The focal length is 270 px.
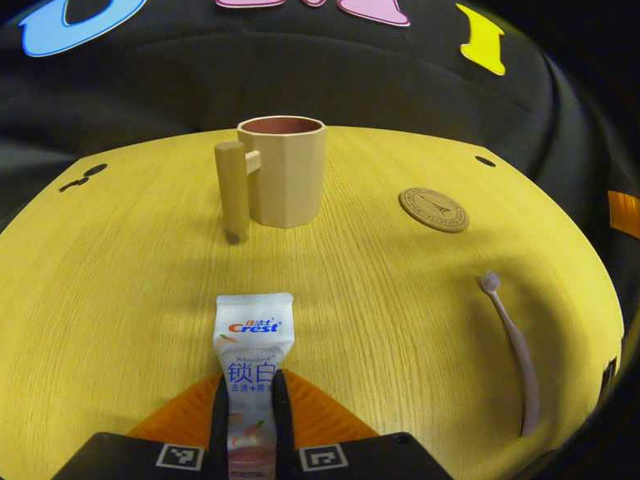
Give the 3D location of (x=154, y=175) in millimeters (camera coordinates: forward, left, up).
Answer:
(321, 237, 118)

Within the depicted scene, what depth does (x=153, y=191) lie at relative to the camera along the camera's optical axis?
0.285 m

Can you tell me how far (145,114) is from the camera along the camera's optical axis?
0.390 metres

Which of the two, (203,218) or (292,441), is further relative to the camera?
(203,218)

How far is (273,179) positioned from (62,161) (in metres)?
0.594

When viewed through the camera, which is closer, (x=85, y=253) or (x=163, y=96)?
(x=85, y=253)

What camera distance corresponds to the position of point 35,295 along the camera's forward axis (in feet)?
0.441

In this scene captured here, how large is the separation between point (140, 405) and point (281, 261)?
0.536 feet

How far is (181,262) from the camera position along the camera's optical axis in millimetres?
197

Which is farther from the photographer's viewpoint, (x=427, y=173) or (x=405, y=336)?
(x=427, y=173)

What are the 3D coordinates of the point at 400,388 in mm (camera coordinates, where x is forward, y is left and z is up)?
(139, -59, -104)

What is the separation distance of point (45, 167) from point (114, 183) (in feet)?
1.114

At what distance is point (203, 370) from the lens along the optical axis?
12.9 cm

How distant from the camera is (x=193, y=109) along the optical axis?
0.421m

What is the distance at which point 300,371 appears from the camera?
0.463 feet

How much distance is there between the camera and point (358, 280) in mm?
205

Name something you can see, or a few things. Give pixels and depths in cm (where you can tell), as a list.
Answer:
- white toothpaste tube (252, 338): 13.8 cm
- wooden desktop (100, 293): 15.7 cm
- round brown coaster (433, 209): 30.3 cm
- pale pink toothbrush (527, 383)
- beige cup (282, 171): 21.2 cm

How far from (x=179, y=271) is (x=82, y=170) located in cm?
44.2
